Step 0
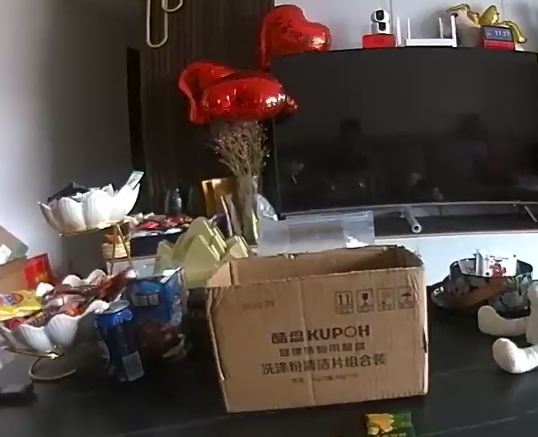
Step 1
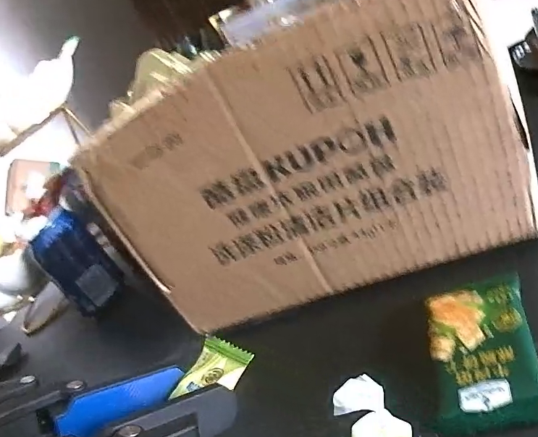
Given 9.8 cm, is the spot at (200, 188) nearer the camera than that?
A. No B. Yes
A. No
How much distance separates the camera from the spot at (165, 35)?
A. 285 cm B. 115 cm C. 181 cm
C. 181 cm
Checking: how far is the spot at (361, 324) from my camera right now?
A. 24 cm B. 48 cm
A. 24 cm
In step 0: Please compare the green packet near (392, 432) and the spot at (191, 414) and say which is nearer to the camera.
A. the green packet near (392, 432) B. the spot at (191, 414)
A. the green packet near (392, 432)
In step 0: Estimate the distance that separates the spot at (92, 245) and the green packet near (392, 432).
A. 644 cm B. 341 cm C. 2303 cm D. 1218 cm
B. 341 cm
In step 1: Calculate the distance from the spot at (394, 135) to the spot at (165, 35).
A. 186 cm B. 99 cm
A. 186 cm
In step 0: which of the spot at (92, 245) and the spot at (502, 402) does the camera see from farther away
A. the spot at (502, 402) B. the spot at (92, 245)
B. the spot at (92, 245)
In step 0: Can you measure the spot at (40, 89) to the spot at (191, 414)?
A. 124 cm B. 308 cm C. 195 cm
B. 308 cm
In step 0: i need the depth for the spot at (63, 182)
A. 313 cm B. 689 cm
A. 313 cm
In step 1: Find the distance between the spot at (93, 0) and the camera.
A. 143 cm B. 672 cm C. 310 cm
C. 310 cm
